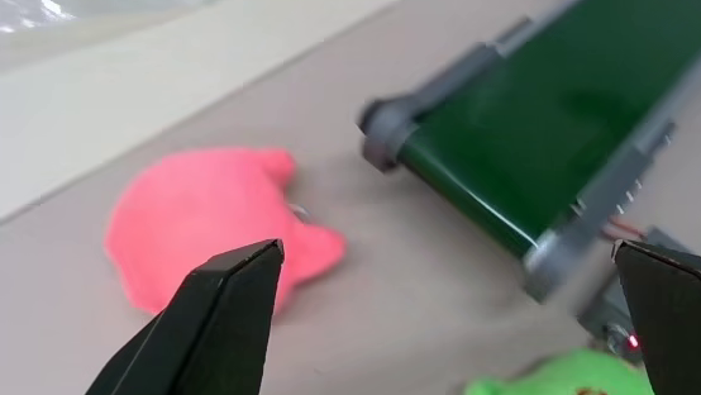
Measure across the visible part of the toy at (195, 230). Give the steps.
Physical span ≈ 8.7 cm
Edges: (107, 234), (316, 225)
Apparent span = √((316 - 107)² + (234 - 225)²) = 209 px
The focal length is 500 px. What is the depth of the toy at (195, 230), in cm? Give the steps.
Depth = focal length × physical span / apparent span = 500 × 8.7 / 209 = 20.8 cm
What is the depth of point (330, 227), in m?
0.27
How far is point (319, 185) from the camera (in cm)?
28.3
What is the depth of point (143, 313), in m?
0.23
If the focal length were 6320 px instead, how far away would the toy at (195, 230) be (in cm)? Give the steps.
Depth = focal length × physical span / apparent span = 6320 × 8.7 / 209 = 263.1 cm
